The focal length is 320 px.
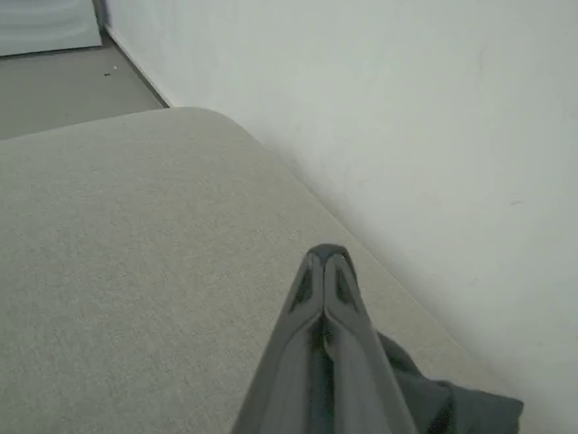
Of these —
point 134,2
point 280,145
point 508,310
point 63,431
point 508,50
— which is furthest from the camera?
point 134,2

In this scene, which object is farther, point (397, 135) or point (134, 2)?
point (134, 2)

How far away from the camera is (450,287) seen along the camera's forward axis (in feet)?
1.408

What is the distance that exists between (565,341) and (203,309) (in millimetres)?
393

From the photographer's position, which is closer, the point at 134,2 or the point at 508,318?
the point at 508,318

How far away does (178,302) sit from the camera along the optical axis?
30.9 centimetres

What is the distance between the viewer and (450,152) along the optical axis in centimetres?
35.8

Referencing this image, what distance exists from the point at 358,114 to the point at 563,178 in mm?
261

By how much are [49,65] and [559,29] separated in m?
1.688

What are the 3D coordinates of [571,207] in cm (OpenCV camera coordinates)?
(26.6, -0.9, 27.5)

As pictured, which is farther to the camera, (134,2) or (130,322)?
(134,2)

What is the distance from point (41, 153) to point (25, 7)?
1.262m

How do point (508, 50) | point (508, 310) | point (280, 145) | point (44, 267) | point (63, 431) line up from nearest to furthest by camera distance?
1. point (63, 431)
2. point (508, 50)
3. point (44, 267)
4. point (508, 310)
5. point (280, 145)

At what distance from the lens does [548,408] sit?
0.369 m

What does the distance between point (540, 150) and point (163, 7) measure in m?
0.873

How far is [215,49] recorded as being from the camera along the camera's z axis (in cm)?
69.3

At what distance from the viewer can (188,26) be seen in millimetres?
748

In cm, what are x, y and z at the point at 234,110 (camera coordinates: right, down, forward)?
(-11.8, -23.3, 73.0)

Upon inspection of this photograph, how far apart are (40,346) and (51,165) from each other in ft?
0.775

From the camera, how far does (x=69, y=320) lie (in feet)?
0.936

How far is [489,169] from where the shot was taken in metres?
0.328

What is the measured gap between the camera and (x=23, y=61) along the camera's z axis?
4.449ft

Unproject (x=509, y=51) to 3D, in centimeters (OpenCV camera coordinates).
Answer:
(20.0, -15.1, 27.3)
